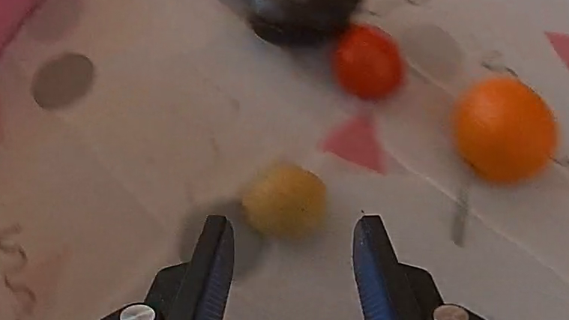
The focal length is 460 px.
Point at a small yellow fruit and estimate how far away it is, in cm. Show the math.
Location: (285, 201)
Endpoints: (241, 201), (327, 201)
Size in pixels = 327 - 241 = 86 px
Actual size ~ 2.9 cm
Distance = focal length * actual size / size in pixels = 460 * 2.9 / 86 = 15.5 cm
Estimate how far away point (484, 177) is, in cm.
17.1
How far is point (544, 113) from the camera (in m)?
0.15
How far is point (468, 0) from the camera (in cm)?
22.0
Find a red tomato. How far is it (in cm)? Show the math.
Location: (368, 61)
Endpoints: (334, 50), (404, 76)
Size in pixels = sqrt((404 - 334)**2 + (76 - 50)**2) = 75 px
Actual size ~ 2.9 cm
Distance = focal length * actual size / size in pixels = 460 * 2.9 / 75 = 17.8 cm
